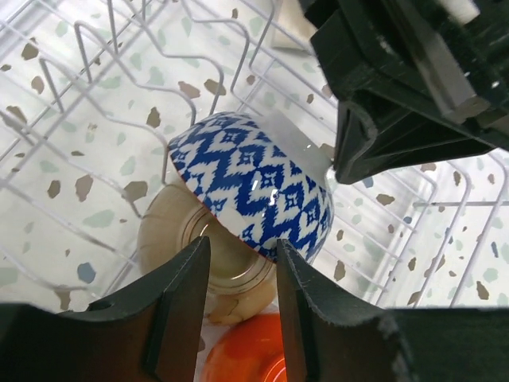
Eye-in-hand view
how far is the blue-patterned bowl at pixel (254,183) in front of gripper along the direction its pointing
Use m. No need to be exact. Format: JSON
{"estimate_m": 0.02}

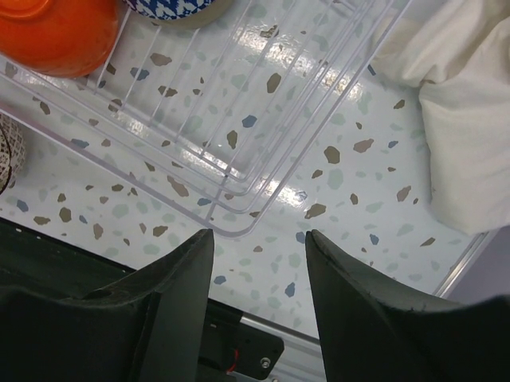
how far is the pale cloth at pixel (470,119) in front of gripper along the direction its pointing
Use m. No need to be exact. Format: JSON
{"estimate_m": 0.15}

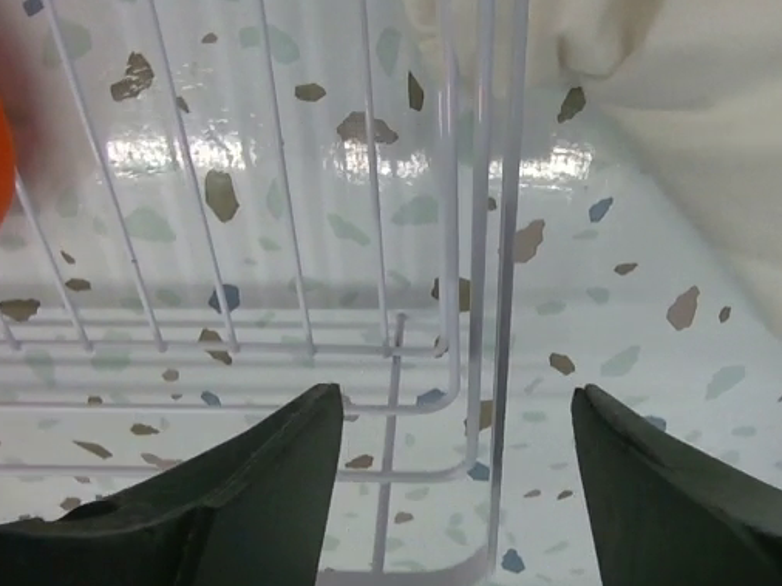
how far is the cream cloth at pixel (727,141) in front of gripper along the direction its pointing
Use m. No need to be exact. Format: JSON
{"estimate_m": 0.06}

